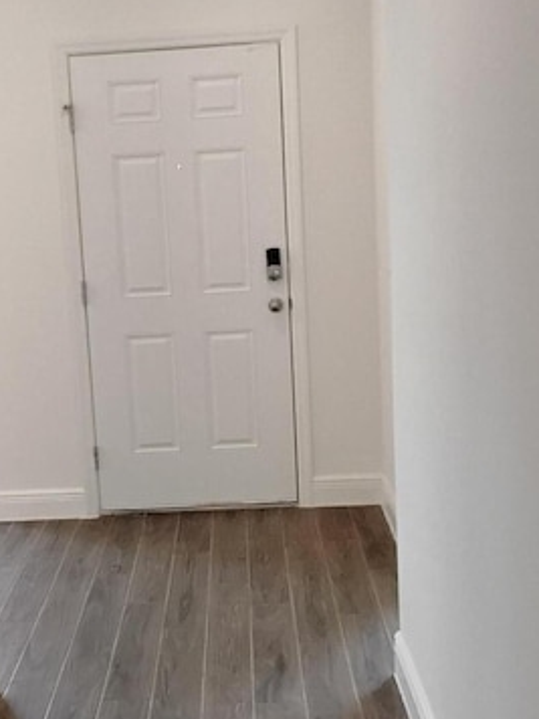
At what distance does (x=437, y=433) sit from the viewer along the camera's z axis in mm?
2710

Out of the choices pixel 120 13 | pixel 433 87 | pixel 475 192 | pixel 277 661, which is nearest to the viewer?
pixel 475 192

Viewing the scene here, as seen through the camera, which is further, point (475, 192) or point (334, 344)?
point (334, 344)

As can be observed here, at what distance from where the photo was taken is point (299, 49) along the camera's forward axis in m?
5.16

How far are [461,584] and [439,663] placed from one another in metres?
0.42

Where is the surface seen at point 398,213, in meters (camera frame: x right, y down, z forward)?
(0.33, -0.37, 3.23)

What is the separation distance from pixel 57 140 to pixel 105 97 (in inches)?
10.6

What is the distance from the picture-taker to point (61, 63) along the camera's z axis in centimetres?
515

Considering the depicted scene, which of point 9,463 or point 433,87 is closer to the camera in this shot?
point 433,87

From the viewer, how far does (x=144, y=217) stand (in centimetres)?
527

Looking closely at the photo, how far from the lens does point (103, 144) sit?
522 cm

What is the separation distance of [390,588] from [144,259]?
6.07 feet

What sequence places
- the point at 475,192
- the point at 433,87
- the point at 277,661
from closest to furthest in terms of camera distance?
the point at 475,192
the point at 433,87
the point at 277,661

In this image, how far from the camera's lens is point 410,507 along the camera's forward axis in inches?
126

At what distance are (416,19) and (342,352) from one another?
8.77 ft

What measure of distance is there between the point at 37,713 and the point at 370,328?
253cm

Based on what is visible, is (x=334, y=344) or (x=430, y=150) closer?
(x=430, y=150)

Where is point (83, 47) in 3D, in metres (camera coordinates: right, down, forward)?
(-0.77, -1.29, 5.14)

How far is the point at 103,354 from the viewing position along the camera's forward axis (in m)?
5.35

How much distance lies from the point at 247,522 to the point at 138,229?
1.32m

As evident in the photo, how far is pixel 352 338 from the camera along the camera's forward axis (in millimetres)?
5354

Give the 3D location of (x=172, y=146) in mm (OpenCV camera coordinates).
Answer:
(-411, -892, 5239)

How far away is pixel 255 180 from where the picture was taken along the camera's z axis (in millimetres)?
5260
